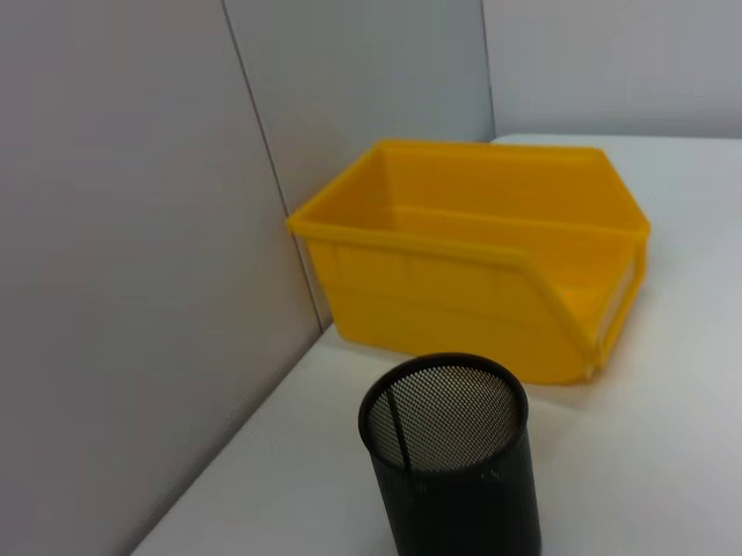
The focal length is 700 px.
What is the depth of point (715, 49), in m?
0.72
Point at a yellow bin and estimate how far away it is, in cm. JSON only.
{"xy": [495, 251], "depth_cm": 41.9}
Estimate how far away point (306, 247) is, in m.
0.56
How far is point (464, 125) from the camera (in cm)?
80.1
